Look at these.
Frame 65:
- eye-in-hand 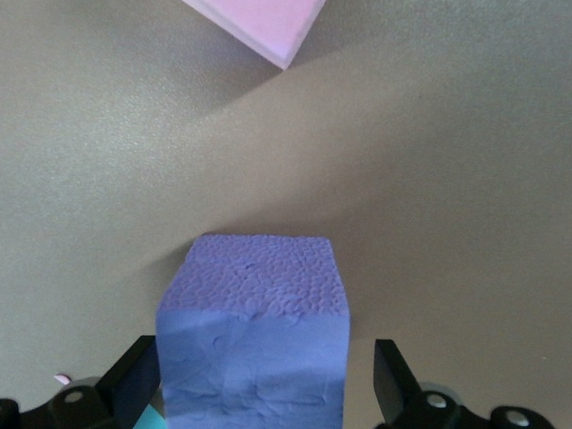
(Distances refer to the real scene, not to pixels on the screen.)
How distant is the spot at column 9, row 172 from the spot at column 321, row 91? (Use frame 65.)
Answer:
approximately 13.2 cm
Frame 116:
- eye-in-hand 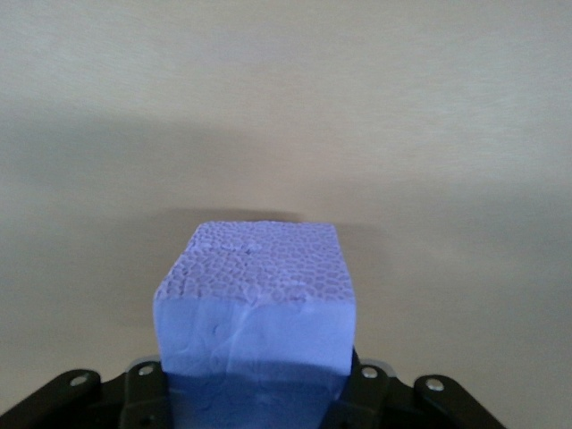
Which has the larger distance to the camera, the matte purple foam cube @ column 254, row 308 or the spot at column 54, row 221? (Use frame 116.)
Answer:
the spot at column 54, row 221
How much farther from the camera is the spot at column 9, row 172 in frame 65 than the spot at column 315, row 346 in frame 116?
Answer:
4.7 cm
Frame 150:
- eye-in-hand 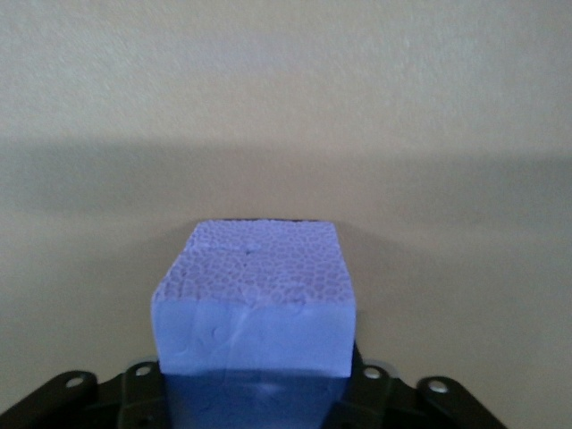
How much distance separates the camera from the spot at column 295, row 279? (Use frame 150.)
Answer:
approximately 11.1 cm
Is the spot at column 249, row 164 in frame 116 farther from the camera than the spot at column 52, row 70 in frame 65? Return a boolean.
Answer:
true
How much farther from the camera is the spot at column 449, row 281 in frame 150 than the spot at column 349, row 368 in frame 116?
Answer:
5.1 cm
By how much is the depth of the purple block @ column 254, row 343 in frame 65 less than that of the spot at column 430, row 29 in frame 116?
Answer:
4.9 cm
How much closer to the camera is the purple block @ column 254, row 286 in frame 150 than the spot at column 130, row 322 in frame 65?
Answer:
7.0 cm
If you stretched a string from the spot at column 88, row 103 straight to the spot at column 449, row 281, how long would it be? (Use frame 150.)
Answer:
approximately 17.4 cm
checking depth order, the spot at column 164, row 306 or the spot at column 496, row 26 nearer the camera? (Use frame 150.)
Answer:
the spot at column 164, row 306
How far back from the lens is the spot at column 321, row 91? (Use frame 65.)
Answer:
approximately 14.2 cm
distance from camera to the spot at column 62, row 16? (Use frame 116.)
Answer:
approximately 15.9 cm
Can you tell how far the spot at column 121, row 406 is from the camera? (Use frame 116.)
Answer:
approximately 10.3 cm
